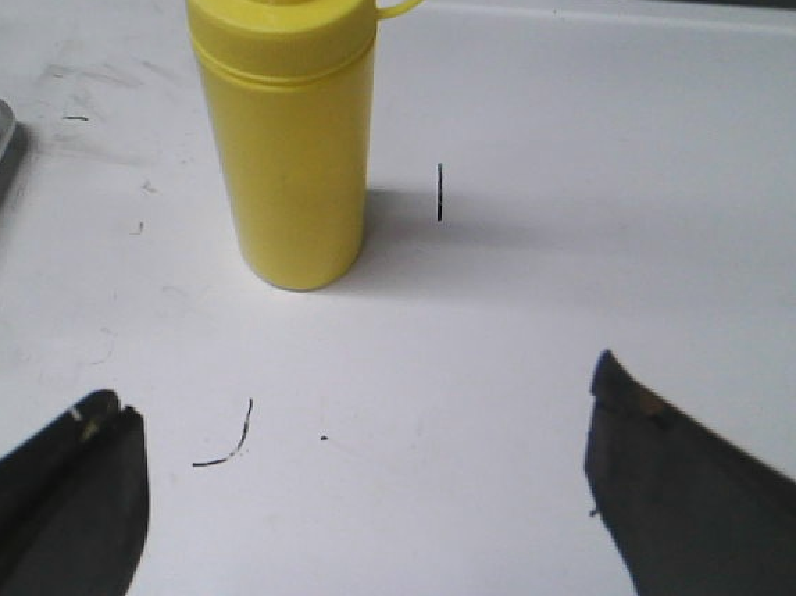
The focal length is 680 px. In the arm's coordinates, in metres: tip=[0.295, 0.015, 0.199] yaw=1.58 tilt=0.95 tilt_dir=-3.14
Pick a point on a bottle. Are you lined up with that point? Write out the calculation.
Bottle: pixel (285, 13)
Going straight down, the gripper lands at: (364, 589)
Error right in the picture ≈ -0.019 m
Error up in the picture ≈ 0.130 m
Picture right, in the arm's axes = (cos(yaw), sin(yaw)) = (cos(1.58), sin(1.58)) = (-0.009, 1.000)
Picture up, in the arm's axes = (-sin(yaw), cos(yaw)) = (-1.000, -0.009)
Move = error right · picture right + error up · picture up = -0.019 · (-0.009, 1.000) + 0.130 · (-1.000, -0.009) = (-0.130, -0.020) m
Goal = tip + move = (0.295, 0.015) + (-0.130, -0.020) = (0.165, -0.005) m
Distance to move = √((-0.130)² + (-0.020)²) = 0.132 m
Lined up (within 0.02 m)? 0.132 ≥ 0.02, so no
